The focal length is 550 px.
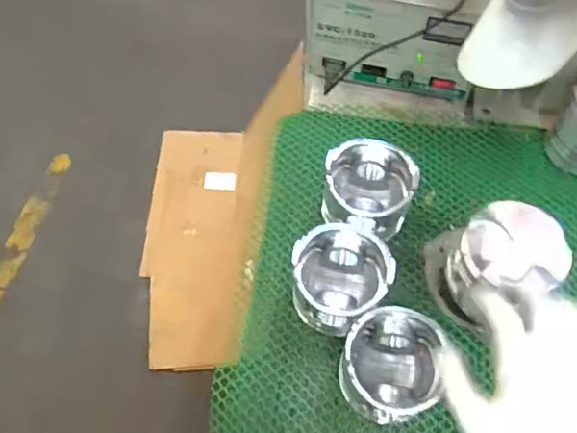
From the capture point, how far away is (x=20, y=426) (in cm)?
145.5

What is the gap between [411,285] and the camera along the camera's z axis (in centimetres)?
57.1

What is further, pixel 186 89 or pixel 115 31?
pixel 186 89

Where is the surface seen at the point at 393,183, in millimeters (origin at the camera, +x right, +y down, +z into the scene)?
(114, -36, 591)

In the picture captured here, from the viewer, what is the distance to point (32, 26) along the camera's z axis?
172.9cm

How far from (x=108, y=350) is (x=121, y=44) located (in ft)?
3.728

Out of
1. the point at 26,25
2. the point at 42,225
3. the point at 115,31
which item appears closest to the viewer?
the point at 42,225

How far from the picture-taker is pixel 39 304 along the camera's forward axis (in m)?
1.504

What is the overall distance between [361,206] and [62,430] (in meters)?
1.312

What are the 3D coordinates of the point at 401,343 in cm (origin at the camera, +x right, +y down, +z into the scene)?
(10.4, 11.6, 50.4)

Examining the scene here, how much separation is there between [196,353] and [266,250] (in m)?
0.805

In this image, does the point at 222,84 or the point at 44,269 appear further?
the point at 222,84

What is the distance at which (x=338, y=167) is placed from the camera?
601 millimetres

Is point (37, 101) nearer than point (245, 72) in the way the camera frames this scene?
Yes

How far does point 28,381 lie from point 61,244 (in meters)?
0.376

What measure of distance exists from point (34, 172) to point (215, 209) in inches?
25.57

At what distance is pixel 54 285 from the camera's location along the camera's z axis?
1524 millimetres

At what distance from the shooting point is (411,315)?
0.488 metres

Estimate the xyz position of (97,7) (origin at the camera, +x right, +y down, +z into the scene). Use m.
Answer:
(-0.692, -0.758, 1.988)

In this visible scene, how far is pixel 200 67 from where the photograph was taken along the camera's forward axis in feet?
7.416

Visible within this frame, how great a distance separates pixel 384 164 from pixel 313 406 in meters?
0.255

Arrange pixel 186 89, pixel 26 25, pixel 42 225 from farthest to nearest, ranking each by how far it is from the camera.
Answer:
pixel 186 89 → pixel 26 25 → pixel 42 225

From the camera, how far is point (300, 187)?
641 millimetres
